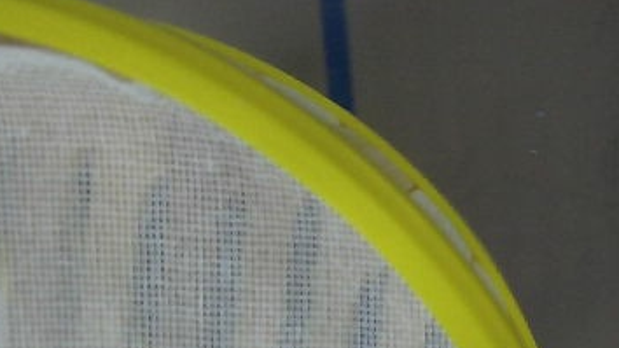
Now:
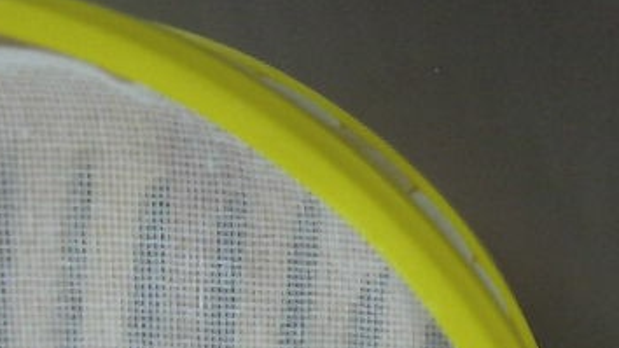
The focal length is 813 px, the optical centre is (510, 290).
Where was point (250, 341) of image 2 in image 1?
moved
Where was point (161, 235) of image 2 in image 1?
moved
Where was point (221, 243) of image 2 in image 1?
moved
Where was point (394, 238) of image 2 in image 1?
moved
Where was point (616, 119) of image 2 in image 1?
hidden
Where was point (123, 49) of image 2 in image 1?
moved
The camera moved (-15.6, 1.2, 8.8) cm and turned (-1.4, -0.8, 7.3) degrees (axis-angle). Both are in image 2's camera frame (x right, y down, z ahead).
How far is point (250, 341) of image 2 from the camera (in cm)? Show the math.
Same point in image 1: it moved, so can't triangulate
Depth: about 15.1 cm
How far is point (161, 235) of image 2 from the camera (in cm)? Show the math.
Same point in image 1: it moved, so can't triangulate
Depth: about 14.6 cm
